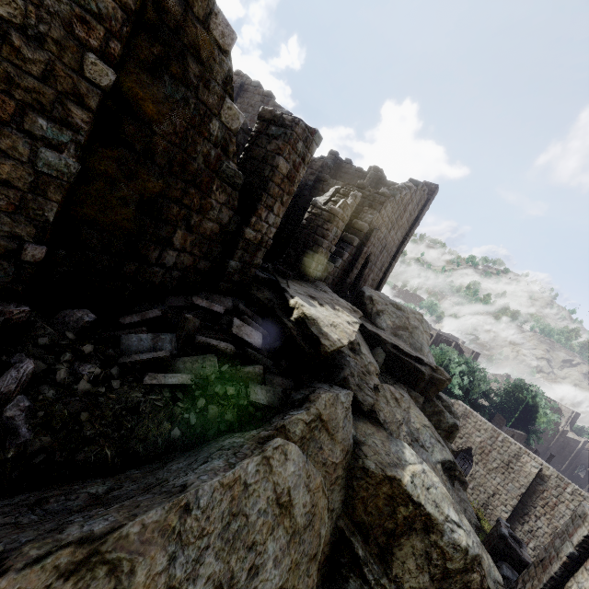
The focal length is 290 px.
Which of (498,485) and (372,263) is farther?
(498,485)

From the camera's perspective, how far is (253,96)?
70.4 ft

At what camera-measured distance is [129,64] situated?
4344mm

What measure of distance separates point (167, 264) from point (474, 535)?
9.40 m

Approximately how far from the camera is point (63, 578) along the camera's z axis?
2.21 m

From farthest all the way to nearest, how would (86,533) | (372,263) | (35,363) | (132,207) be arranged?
(372,263) > (132,207) > (35,363) > (86,533)

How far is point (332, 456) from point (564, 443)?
8573cm

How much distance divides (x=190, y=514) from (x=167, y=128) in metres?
5.80

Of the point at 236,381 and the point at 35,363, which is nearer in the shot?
the point at 35,363

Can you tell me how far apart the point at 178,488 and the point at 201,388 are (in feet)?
7.94

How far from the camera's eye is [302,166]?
27.6ft

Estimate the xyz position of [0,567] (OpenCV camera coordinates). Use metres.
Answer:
(-2.01, 1.86, 2.01)

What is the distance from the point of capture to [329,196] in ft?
41.8

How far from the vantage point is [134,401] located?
177 inches

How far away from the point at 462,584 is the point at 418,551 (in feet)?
3.55

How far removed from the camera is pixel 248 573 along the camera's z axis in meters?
3.42

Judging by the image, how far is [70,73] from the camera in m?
3.68

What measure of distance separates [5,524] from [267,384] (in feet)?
14.7

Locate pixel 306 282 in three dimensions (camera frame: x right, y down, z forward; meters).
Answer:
(0.52, -0.52, 12.40)

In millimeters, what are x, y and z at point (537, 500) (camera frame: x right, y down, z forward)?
(18386, 15595, 22328)

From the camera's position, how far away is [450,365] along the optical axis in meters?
36.8

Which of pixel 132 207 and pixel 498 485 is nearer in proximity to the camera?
pixel 132 207

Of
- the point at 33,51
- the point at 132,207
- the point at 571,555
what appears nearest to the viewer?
the point at 33,51
